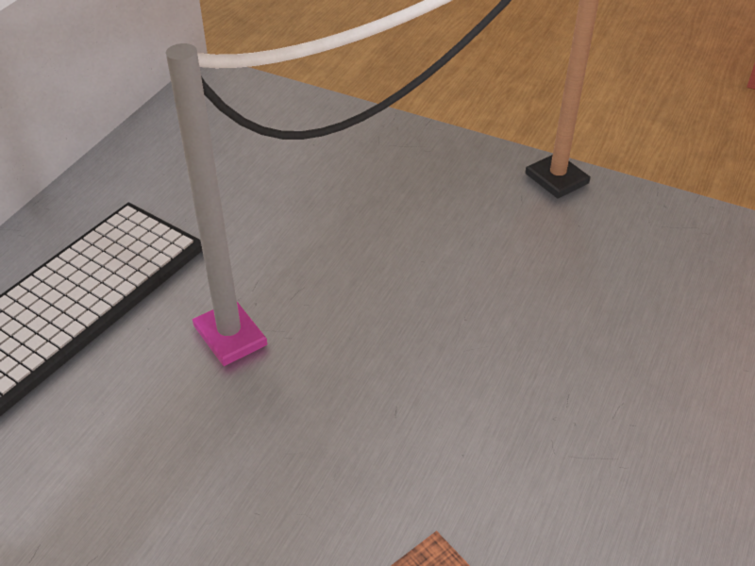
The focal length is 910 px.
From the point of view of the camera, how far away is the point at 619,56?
269.5 centimetres

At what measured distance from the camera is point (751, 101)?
2530 millimetres

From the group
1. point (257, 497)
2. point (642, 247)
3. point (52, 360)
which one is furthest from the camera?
point (642, 247)

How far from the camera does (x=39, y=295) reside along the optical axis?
1.027 m

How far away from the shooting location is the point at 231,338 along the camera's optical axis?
984 millimetres

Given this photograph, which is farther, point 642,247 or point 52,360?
point 642,247

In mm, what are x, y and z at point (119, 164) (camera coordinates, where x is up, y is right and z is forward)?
(160, -348, 1222)

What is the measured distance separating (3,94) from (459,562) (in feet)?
2.444

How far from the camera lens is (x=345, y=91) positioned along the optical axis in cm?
256.0

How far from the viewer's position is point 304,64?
2659 millimetres

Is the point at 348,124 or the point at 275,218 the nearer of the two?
the point at 348,124

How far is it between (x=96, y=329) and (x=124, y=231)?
158mm

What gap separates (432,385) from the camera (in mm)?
958

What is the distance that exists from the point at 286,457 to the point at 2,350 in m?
0.338

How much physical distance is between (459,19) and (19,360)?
7.179ft

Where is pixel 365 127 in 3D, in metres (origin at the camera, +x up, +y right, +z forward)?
(0.219, -0.017, 1.282)

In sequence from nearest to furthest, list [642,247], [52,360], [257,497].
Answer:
[257,497] < [52,360] < [642,247]

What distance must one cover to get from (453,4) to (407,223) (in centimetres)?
196.5

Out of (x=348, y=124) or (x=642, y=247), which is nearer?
(x=348, y=124)

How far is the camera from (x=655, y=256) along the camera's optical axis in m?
1.098

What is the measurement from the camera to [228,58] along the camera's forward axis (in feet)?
2.556

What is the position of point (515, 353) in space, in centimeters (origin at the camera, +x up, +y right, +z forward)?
(-7.7, 15.1, 99.0)

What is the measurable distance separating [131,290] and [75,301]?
0.063 metres
